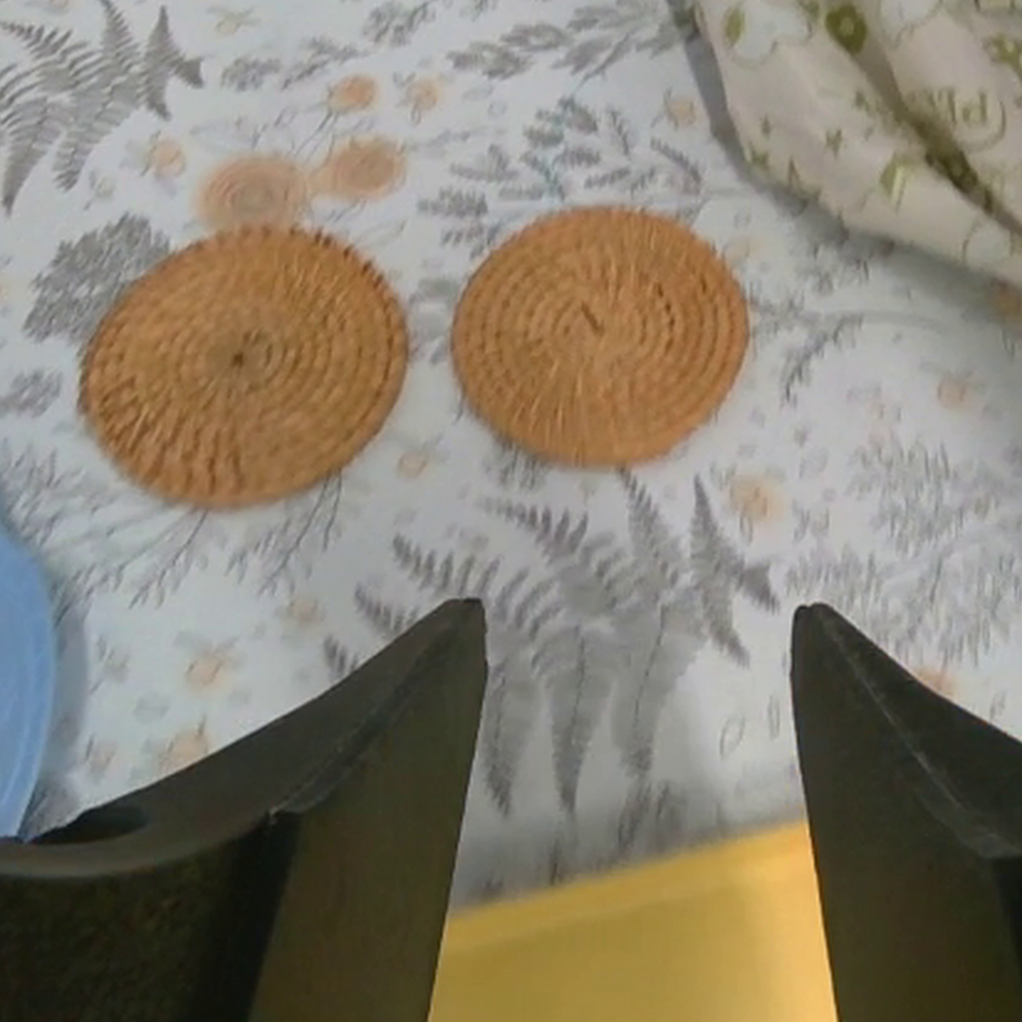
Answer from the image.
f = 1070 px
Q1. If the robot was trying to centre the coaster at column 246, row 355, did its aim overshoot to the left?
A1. no

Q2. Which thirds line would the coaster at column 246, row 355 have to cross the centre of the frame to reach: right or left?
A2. right

